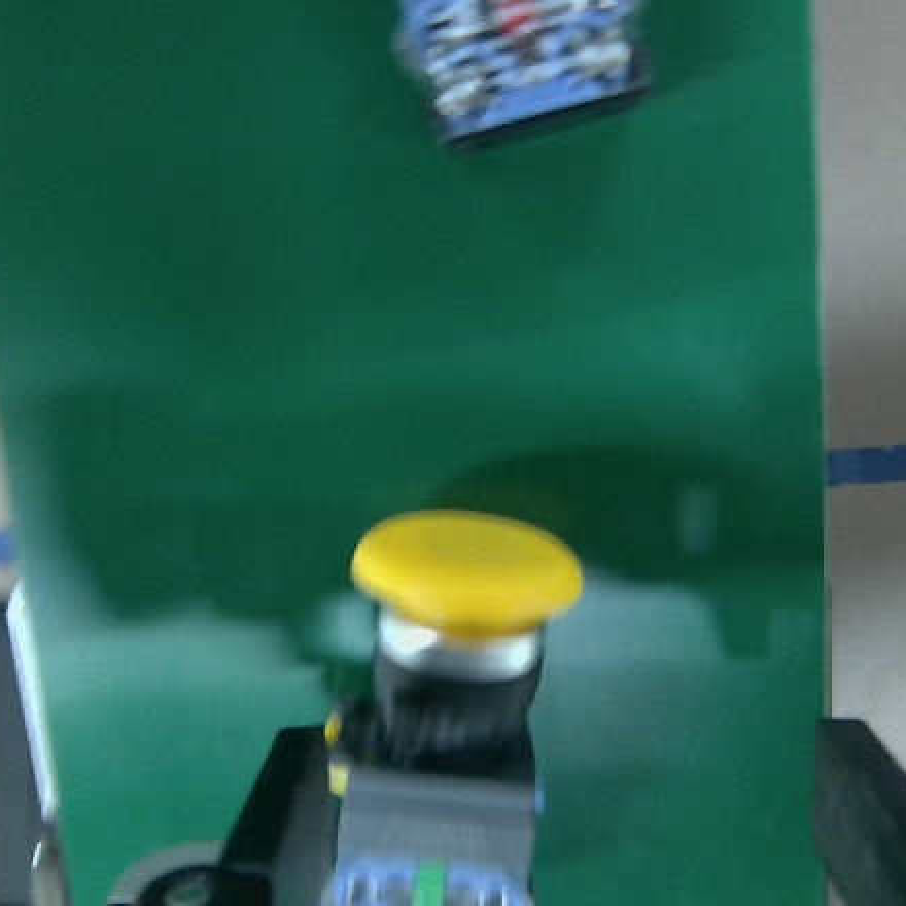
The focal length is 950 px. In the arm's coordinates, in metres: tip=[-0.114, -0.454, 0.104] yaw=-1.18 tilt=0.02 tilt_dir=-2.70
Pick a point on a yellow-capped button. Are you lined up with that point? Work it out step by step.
Yellow-capped button: pixel (470, 575)
Spot straight below the gripper: (552, 664)
Error right in the picture ≈ -0.016 m
Error up in the picture ≈ 0.025 m
Picture right, in the arm's axes = (cos(yaw), sin(yaw)) = (cos(-1.18), sin(-1.18)) = (0.381, -0.925)
Picture up, in the arm's axes = (-sin(yaw), cos(yaw)) = (0.925, 0.381)
Move = error right · picture right + error up · picture up = -0.016 · (0.381, -0.925) + 0.025 · (0.925, 0.381) = (0.017, 0.024) m
New position = tip + move = (-0.114, -0.454) + (0.017, 0.024) = (-0.097, -0.430) m
Distance to move = √(0.017² + 0.024²) = 0.029 m
Lined up (within 0.02 m)? 0.029 ≥ 0.02, so no
